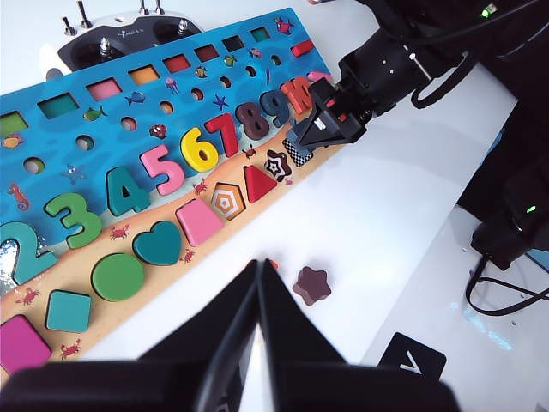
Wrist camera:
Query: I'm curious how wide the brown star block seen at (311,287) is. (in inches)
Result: Close to 1.3 inches.
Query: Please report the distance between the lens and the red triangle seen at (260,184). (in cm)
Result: Roughly 40.3 centimeters.
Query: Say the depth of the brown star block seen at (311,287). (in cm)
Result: Its depth is about 36.6 centimeters.
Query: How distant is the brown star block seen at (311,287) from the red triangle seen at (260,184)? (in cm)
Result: The distance is about 11.7 centimeters.
